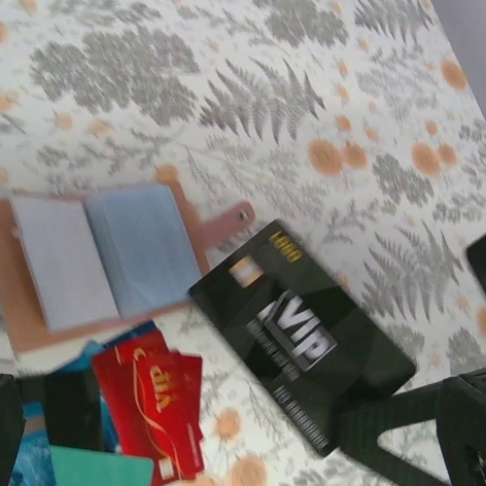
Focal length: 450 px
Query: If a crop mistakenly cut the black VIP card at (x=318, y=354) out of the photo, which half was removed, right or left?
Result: right
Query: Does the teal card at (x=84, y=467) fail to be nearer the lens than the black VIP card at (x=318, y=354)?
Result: yes
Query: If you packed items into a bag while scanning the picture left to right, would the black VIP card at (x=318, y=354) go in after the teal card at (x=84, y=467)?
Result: yes
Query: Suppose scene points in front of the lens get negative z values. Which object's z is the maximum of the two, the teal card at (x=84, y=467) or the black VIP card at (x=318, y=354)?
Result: the black VIP card
